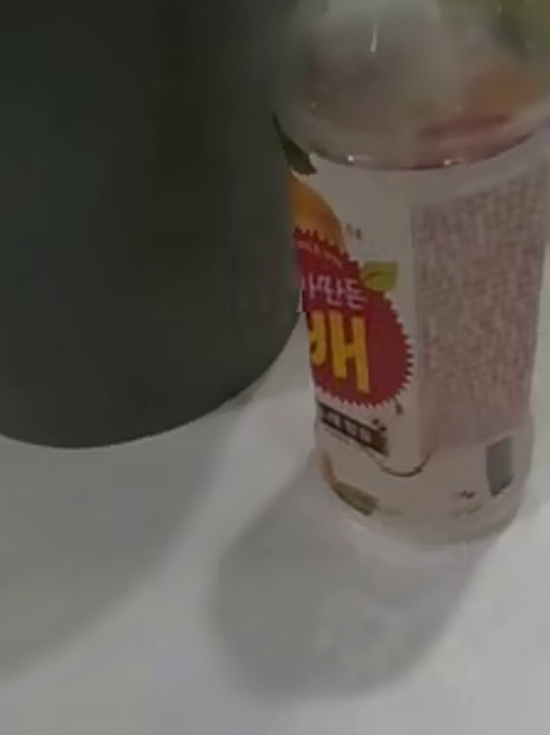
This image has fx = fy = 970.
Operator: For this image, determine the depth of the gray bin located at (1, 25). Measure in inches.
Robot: 8.6 in from the camera.
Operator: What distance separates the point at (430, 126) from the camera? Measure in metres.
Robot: The depth is 0.195 m.
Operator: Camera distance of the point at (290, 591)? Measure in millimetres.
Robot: Around 293 mm.
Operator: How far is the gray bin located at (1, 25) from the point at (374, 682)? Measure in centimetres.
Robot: Best guess: 19.5 cm.
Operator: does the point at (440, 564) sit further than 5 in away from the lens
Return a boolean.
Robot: true
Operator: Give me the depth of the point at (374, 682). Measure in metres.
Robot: I'd say 0.269 m.
